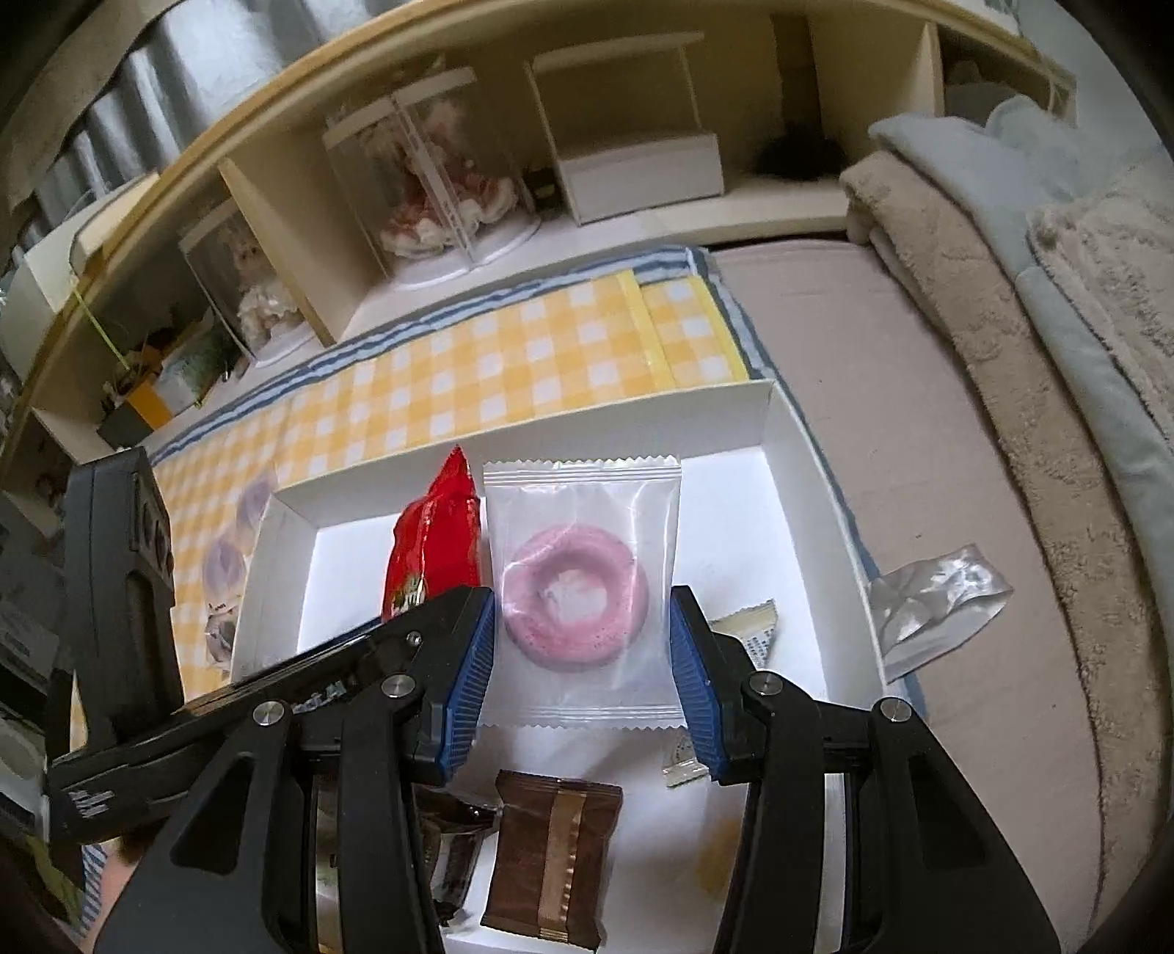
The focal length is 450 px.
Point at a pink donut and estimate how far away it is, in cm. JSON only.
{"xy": [564, 548], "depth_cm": 12.0}
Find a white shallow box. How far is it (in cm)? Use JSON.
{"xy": [764, 531], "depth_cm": 20.2}
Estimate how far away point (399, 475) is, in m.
0.238
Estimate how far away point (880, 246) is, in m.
0.287
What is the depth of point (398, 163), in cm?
36.5
